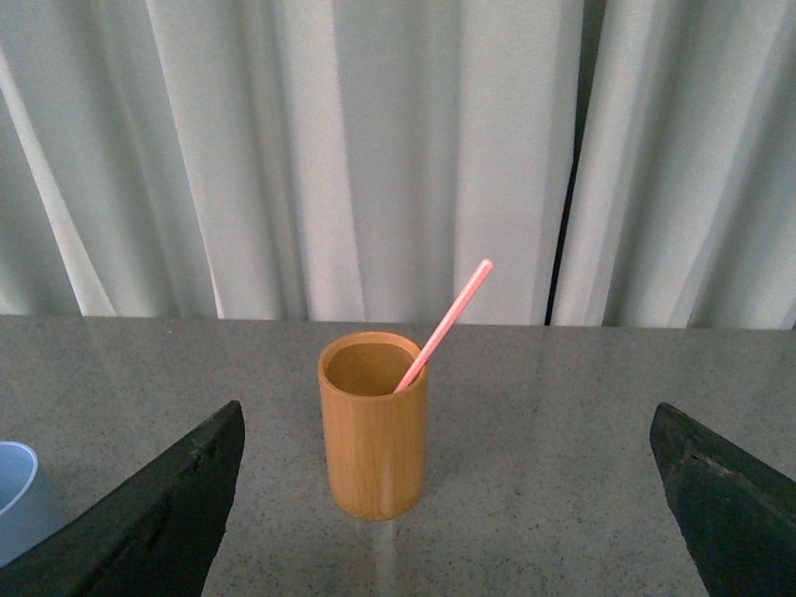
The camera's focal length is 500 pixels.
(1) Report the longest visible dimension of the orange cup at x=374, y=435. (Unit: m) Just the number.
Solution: 0.148
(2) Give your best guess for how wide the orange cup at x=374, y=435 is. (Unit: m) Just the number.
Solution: 0.074
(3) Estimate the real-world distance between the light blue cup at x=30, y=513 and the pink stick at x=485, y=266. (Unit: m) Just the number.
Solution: 0.321
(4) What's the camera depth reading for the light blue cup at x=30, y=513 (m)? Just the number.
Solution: 0.301
